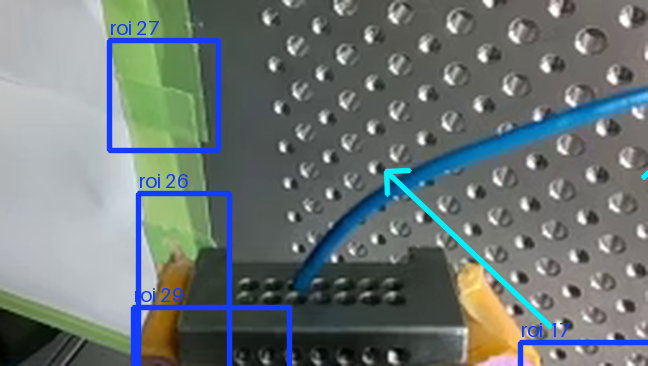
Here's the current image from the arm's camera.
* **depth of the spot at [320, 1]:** 269 mm
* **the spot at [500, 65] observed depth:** 256 mm
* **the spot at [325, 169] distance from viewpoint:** 321 mm
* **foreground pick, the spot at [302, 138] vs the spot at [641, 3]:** the spot at [641, 3]
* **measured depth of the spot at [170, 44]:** 312 mm
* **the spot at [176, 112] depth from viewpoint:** 337 mm
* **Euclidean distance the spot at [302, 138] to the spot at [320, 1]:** 65 mm
